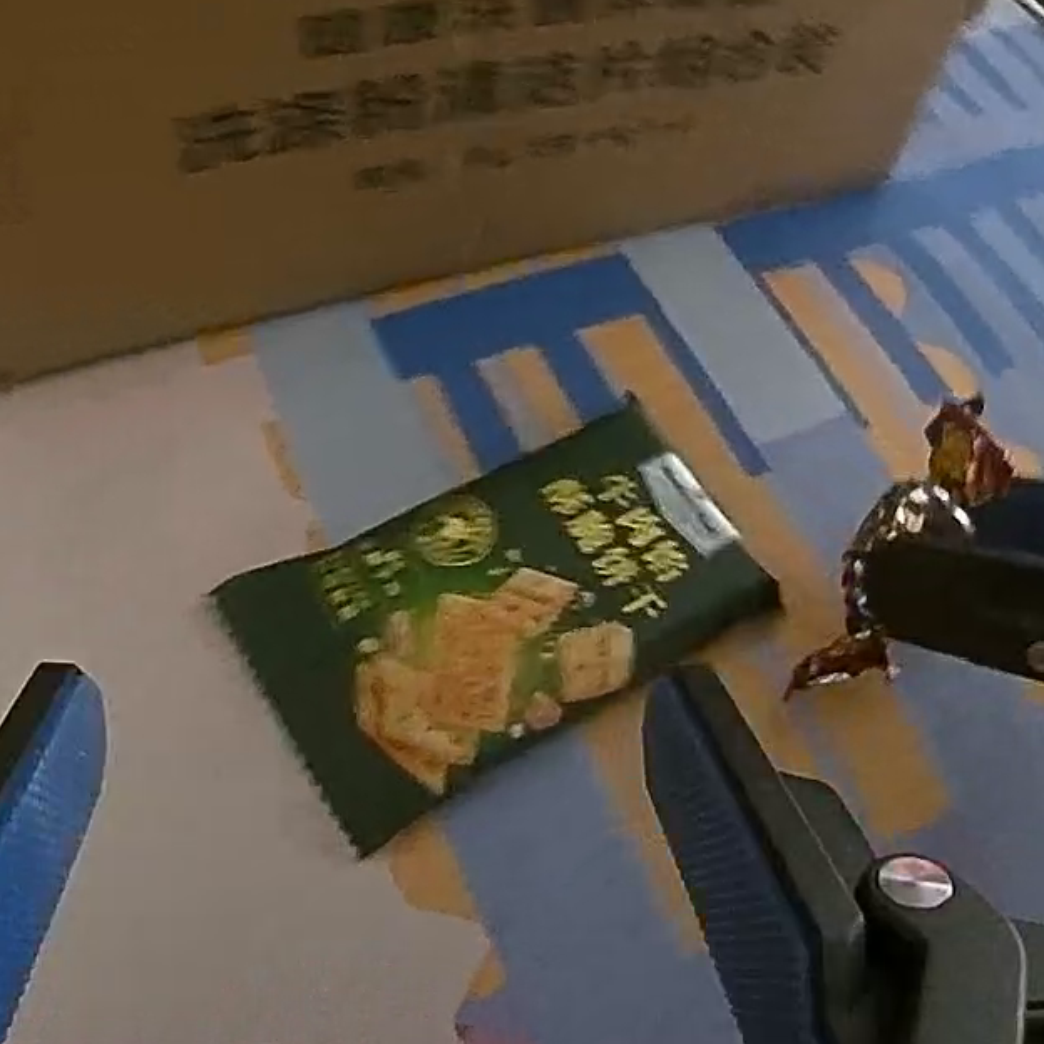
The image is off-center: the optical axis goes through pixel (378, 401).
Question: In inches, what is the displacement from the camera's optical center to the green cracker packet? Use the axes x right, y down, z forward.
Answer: 0.3, 1.5, 6.4

